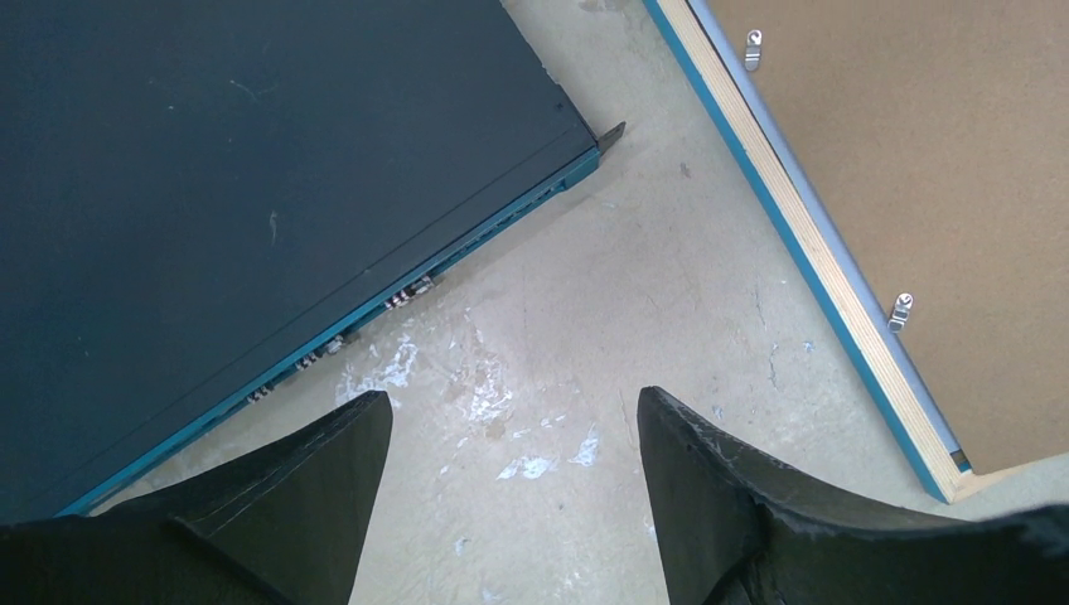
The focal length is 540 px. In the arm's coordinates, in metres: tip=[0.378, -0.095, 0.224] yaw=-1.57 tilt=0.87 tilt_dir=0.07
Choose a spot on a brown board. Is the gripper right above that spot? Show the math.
Brown board: at (914, 88)
Spot straight below the gripper: (556, 357)
Offset right in the picture ≈ 0.210 m
Offset up in the picture ≈ 0.158 m
Picture right, in the arm's axes = (cos(yaw), sin(yaw)) = (cos(-1.57), sin(-1.57)) = (0.001, -1.000)
Picture up, in the arm's axes = (-sin(yaw), cos(yaw)) = (1.000, 0.001)
Move = offset right · picture right + offset up · picture up = 0.210 · (0.001, -1.000) + 0.158 · (1.000, 0.001) = (0.158, -0.210) m
Goal = tip + move = (0.378, -0.095) + (0.158, -0.210) = (0.536, -0.305) m
Length of the move = √(0.158² + (-0.210)²) = 0.263 m
Lined up (within 0.02 m)? 0.263 ≥ 0.02, so no
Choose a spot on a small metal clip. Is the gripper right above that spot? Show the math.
Small metal clip: at (751, 59)
Spot straight below the gripper: (556, 357)
Offset right in the picture ≈ 0.124 m
Offset up in the picture ≈ 0.187 m
Picture right, in the arm's axes = (cos(yaw), sin(yaw)) = (cos(-1.57), sin(-1.57)) = (0.001, -1.000)
Picture up, in the arm's axes = (-sin(yaw), cos(yaw)) = (1.000, 0.001)
Move = offset right · picture right + offset up · picture up = 0.124 · (0.001, -1.000) + 0.187 · (1.000, 0.001) = (0.187, -0.124) m
Goal = tip + move = (0.378, -0.095) + (0.187, -0.124) = (0.565, -0.219) m
Length of the move = √(0.187² + (-0.124)²) = 0.224 m
Lined up (within 0.02 m)? 0.224 ≥ 0.02, so no
